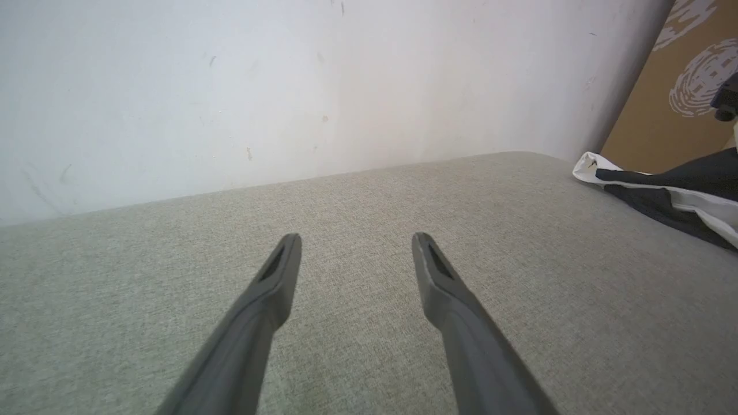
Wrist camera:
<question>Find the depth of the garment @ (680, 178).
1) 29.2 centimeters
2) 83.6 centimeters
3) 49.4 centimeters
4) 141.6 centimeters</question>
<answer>1) 29.2 centimeters</answer>
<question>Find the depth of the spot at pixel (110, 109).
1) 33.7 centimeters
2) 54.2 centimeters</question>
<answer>1) 33.7 centimeters</answer>
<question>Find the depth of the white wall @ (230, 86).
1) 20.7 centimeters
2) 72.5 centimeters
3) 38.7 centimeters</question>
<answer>3) 38.7 centimeters</answer>
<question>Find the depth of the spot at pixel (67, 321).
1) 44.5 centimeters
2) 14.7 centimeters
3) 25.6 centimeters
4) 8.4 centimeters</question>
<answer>2) 14.7 centimeters</answer>
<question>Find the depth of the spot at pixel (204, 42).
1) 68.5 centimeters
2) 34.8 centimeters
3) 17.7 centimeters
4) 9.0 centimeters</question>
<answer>2) 34.8 centimeters</answer>
